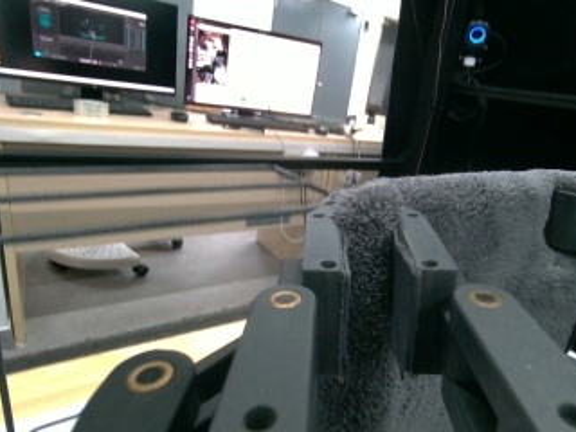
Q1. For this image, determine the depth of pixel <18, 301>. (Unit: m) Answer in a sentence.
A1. Pixel <18, 301> is at a depth of 1.29 m.

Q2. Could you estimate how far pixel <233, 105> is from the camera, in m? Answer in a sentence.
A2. Pixel <233, 105> sits 1.76 m from the camera.

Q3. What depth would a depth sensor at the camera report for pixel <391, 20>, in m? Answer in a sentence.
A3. Pixel <391, 20> has a depth from the camera of 5.28 m.

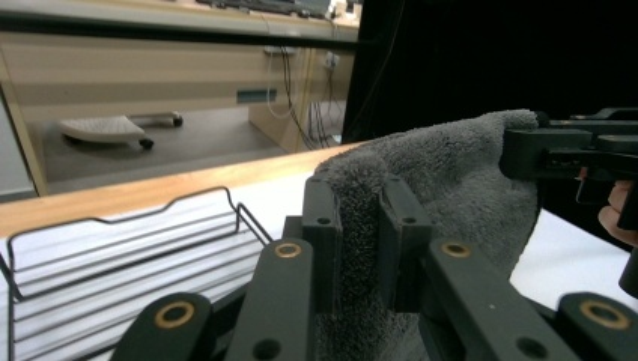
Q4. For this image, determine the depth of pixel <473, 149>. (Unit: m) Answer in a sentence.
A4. Pixel <473, 149> is at a depth of 0.14 m.

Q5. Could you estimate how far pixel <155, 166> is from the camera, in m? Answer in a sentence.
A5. Pixel <155, 166> sits 1.55 m from the camera.

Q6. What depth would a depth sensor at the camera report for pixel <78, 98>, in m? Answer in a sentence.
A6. Pixel <78, 98> has a depth from the camera of 1.15 m.

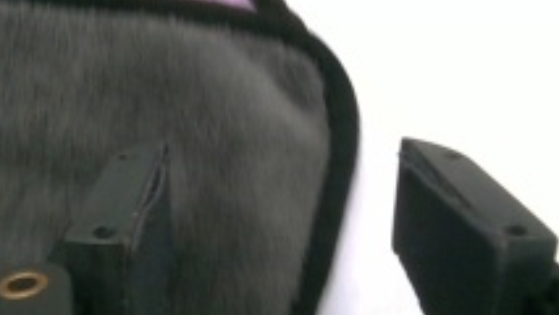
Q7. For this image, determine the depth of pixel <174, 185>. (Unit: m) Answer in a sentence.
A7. Pixel <174, 185> is at a depth of 0.15 m.

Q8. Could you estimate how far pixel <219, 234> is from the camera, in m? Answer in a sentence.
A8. Pixel <219, 234> sits 0.14 m from the camera.

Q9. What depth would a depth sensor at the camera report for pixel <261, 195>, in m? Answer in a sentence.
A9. Pixel <261, 195> has a depth from the camera of 0.15 m.

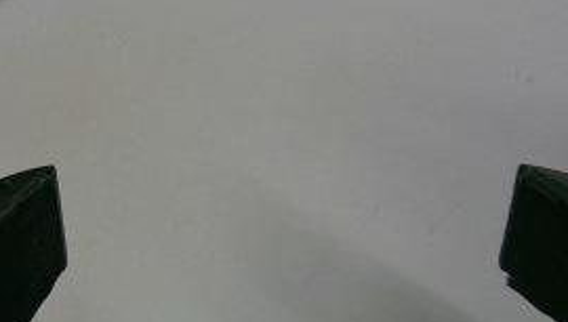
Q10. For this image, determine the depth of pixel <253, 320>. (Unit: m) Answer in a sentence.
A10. Pixel <253, 320> is at a depth of 0.14 m.

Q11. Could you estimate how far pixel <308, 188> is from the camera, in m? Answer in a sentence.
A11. Pixel <308, 188> sits 0.17 m from the camera.

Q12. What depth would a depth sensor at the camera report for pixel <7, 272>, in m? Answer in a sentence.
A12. Pixel <7, 272> has a depth from the camera of 0.07 m.

